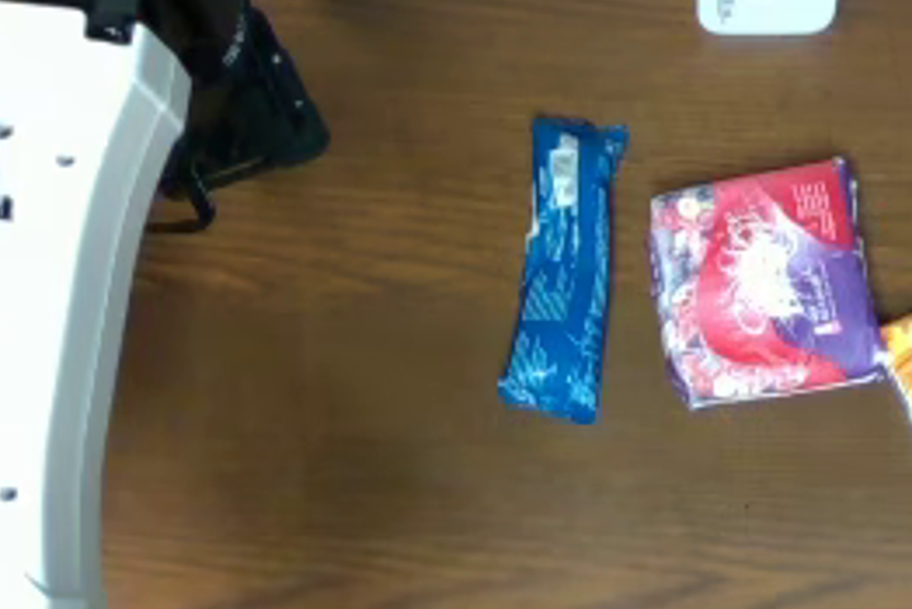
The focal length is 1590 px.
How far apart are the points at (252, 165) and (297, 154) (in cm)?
2.6
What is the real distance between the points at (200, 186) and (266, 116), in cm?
3.9
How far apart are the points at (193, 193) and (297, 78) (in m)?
0.068
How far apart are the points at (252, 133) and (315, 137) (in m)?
0.035
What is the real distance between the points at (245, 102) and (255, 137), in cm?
1.5
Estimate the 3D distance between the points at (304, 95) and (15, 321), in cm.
26.1
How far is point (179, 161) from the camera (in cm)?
60.9
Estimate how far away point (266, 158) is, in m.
0.643
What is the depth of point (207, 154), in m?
0.630
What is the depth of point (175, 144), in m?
0.585
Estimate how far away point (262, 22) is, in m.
0.675
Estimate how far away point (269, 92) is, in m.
0.643
